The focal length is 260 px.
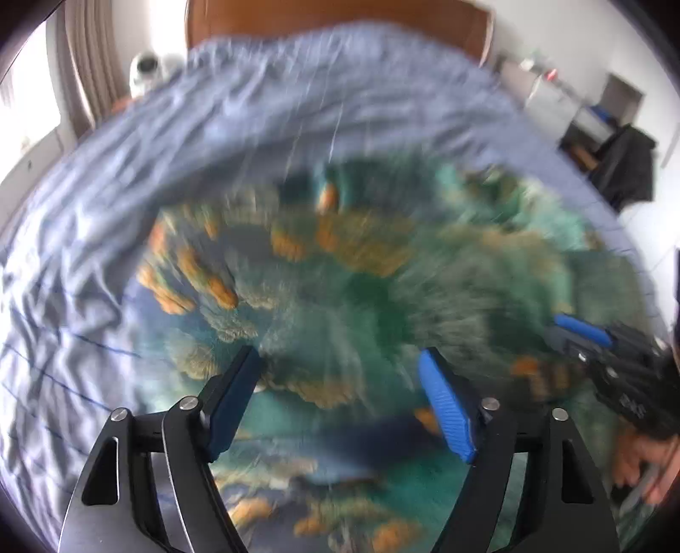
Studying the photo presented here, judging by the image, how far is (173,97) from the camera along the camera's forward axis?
503 mm

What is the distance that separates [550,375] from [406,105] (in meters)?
0.591

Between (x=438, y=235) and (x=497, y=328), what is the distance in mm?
83

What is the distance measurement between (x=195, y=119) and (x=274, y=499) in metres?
0.584

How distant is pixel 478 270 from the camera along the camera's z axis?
0.181 metres

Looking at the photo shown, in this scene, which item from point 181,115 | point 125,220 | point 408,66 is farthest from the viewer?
point 408,66

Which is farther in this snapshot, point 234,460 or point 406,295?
point 406,295

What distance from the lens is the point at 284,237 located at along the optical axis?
0.183 meters

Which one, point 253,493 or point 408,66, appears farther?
point 408,66

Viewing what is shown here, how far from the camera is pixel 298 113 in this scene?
0.394 m

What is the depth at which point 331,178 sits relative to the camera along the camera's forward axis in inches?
8.88

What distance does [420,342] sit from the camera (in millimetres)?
156

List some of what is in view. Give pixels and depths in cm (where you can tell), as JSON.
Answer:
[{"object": "white dresser", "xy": [548, 85]}, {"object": "dark hanging garment", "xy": [625, 166]}, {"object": "blue striped duvet", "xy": [106, 238]}, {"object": "large green jacket", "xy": [340, 272], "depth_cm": 17.2}]

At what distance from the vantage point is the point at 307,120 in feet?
1.208

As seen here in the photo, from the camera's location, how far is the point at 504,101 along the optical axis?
760 mm

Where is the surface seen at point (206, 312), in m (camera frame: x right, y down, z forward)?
(-0.082, 0.018, 0.150)

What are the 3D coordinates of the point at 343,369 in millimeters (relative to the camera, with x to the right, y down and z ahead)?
(2, 48, 142)

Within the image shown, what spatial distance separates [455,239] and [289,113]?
375 mm
